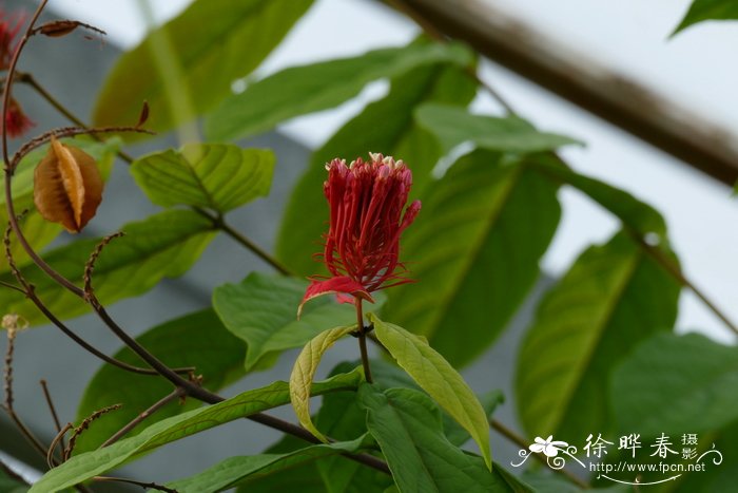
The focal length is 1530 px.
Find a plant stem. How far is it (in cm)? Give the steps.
Position in the image: (244, 241)
Endpoints: (193, 207), (290, 273)
Apparent size = sqrt((290 - 193)**2 + (273 - 207)**2) = 117 px
Actual size ~ 4.5 cm
Distance = focal length * actual size / apparent size = 1530 * 4.5 / 117 = 58.8 cm
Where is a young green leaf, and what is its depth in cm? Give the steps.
Position in the image: (319, 87)
Endpoints: (206, 125), (459, 44)
Apparent size = sqrt((459 - 206)**2 + (125 - 44)**2) = 266 px
Actual size ~ 11.3 cm
Distance = focal length * actual size / apparent size = 1530 * 11.3 / 266 = 65.0 cm
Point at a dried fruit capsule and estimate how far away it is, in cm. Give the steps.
Position in the image: (68, 186)
Endpoints: (54, 137), (74, 231)
Apparent size = sqrt((74 - 54)**2 + (231 - 137)**2) = 96 px
Actual size ~ 2.7 cm
Distance = focal length * actual size / apparent size = 1530 * 2.7 / 96 = 43.0 cm
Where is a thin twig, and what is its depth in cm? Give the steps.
Position in the image: (144, 416)
Endpoints: (100, 448), (182, 389)
Apparent size = sqrt((182 - 100)**2 + (448 - 389)**2) = 101 px
Actual size ~ 2.8 cm
Distance = focal length * actual size / apparent size = 1530 * 2.8 / 101 = 42.4 cm
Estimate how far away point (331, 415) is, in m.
0.49
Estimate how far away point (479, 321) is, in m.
0.74
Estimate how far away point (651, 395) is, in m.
0.57
